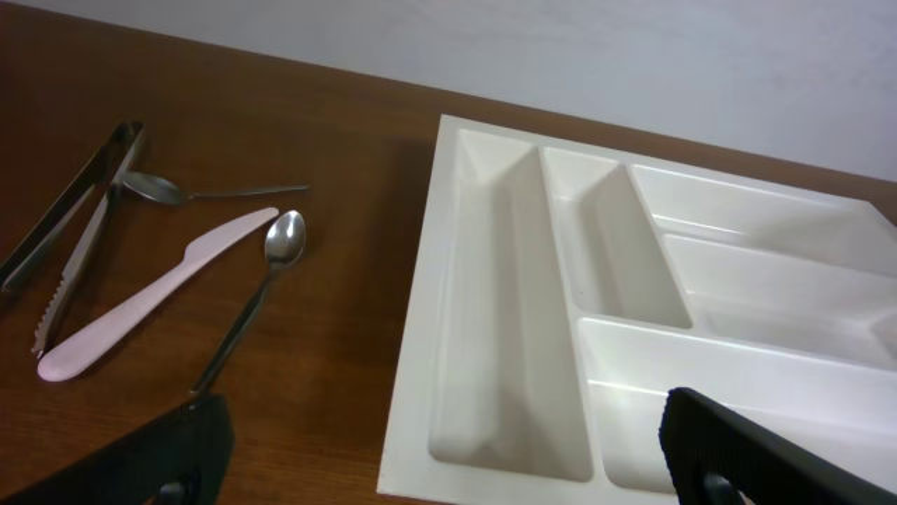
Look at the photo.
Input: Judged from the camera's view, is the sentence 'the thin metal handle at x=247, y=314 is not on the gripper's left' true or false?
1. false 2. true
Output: 1
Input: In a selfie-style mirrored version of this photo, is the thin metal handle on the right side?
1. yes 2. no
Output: 1
